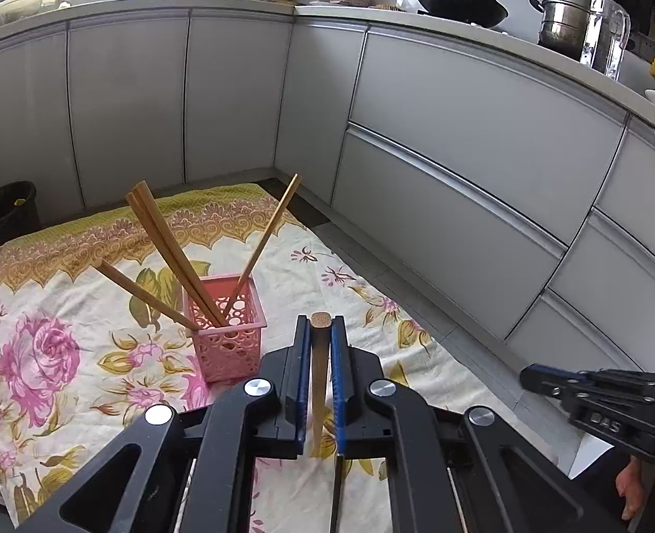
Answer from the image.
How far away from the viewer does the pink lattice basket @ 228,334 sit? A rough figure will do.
About 30 centimeters.
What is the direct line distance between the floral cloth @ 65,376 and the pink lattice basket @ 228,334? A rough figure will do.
roughly 24 centimeters
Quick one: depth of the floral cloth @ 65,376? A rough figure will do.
That's 28 centimeters.
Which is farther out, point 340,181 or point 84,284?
Point 340,181 is deeper.
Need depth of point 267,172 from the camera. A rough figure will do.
The depth is 135 centimeters.
